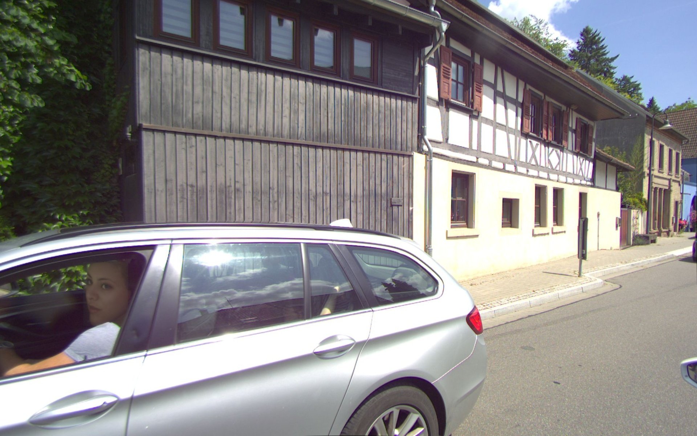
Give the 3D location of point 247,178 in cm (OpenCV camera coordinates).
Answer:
(-150, -58, 517)

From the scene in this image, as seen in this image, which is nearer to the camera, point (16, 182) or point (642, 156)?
point (16, 182)

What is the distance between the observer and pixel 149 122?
4.53 metres

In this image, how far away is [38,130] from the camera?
5356 millimetres

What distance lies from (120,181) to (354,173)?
387 cm

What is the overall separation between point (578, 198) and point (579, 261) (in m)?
4.44

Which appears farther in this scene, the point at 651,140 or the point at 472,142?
the point at 651,140

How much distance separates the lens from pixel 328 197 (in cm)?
587

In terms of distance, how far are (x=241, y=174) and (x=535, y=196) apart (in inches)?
369

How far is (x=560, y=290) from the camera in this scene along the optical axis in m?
7.30

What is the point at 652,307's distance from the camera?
617cm

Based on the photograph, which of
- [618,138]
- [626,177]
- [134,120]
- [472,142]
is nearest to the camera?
[134,120]

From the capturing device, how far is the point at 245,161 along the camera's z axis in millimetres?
5168

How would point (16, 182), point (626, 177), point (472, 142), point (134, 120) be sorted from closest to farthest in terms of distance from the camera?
point (134, 120) < point (16, 182) < point (472, 142) < point (626, 177)

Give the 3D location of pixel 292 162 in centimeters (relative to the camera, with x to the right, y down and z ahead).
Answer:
(-91, -86, 550)

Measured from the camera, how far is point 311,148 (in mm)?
5832

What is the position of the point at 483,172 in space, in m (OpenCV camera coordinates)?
(3.11, -1.08, 8.41)

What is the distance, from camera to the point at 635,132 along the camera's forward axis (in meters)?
21.4

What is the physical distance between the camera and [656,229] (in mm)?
24297

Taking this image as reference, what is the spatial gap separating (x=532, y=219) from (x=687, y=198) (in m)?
31.3

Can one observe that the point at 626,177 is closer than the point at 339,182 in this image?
No

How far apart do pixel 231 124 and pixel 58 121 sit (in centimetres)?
282

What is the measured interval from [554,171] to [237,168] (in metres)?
11.1
